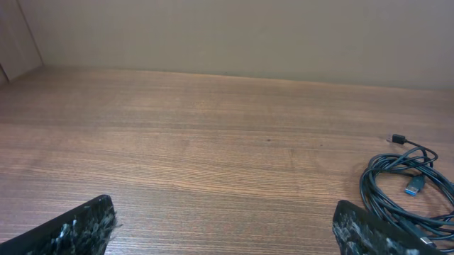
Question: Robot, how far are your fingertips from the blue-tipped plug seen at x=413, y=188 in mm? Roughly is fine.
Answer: 326 millimeters

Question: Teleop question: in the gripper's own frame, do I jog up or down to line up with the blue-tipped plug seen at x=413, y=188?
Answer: down

